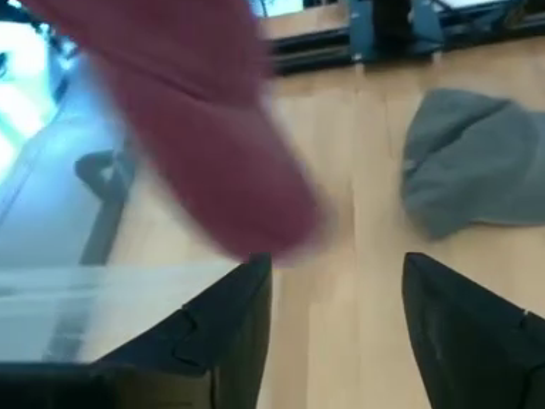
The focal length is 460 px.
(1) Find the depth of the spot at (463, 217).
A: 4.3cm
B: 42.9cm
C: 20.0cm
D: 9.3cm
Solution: B: 42.9cm
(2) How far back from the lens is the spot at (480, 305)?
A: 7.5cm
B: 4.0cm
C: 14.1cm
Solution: A: 7.5cm
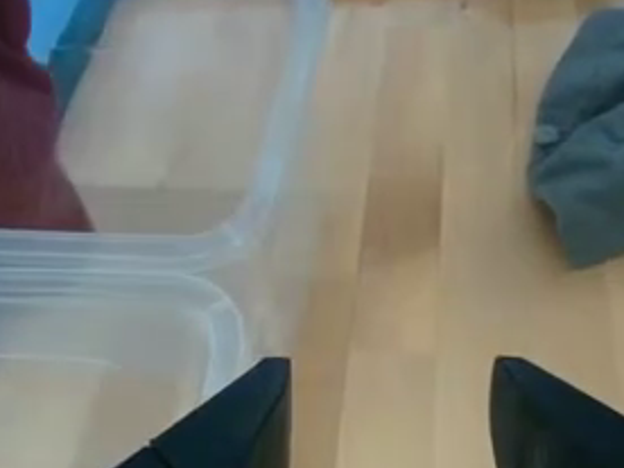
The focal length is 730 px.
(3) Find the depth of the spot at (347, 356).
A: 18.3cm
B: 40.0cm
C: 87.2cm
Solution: B: 40.0cm
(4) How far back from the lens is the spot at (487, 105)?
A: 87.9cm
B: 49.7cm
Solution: B: 49.7cm
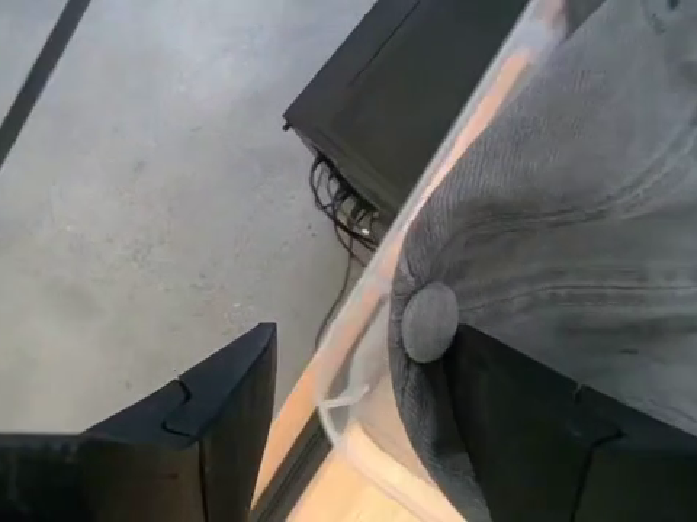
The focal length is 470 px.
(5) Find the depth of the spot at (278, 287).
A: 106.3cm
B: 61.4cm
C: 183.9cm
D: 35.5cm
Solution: A: 106.3cm
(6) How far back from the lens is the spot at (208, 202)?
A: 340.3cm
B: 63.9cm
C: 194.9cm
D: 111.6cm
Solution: D: 111.6cm
